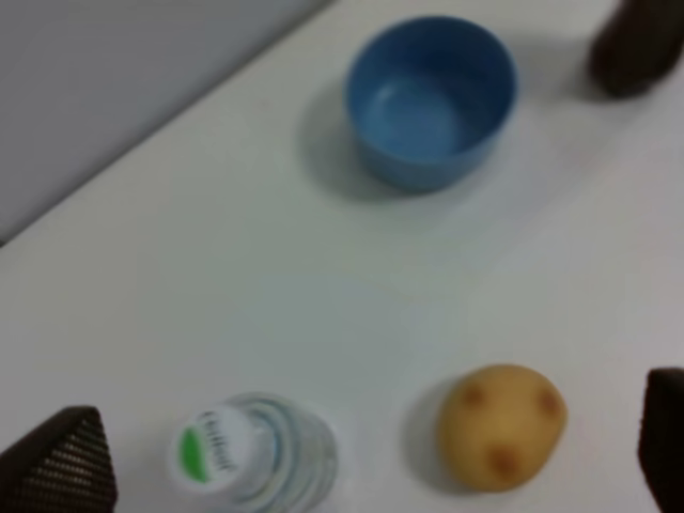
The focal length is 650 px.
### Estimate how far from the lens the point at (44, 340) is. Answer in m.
About 0.452m

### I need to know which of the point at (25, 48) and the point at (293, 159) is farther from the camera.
The point at (293, 159)

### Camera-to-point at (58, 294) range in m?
About 0.466m

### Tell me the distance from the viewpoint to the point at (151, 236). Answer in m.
About 0.479m

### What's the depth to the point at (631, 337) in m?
About 0.406m

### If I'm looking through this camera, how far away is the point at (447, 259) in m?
About 0.442m

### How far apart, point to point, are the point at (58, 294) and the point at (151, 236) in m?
About 0.075m

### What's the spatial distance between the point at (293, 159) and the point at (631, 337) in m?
About 0.262m

